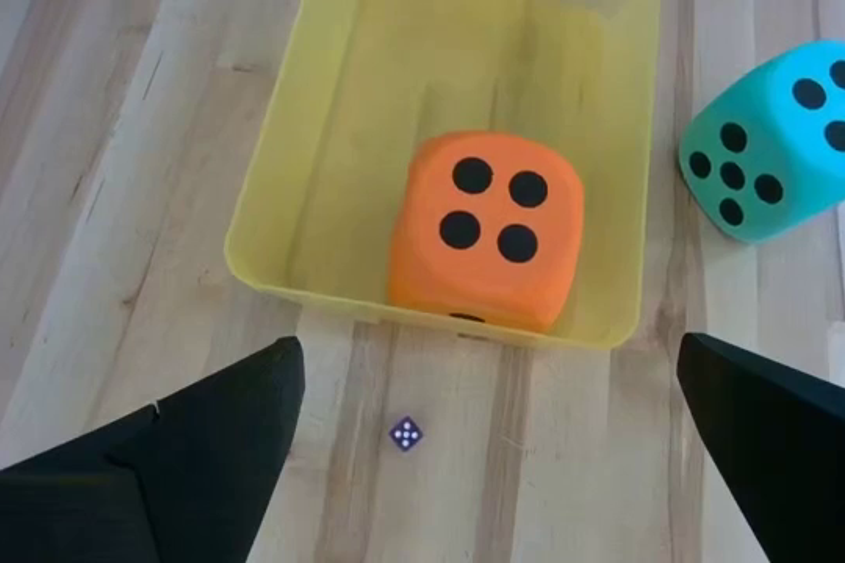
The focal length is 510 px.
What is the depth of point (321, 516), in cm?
25.9
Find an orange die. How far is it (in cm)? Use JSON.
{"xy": [484, 230], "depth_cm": 21.7}
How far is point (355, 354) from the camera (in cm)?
28.1
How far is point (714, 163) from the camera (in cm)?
29.0
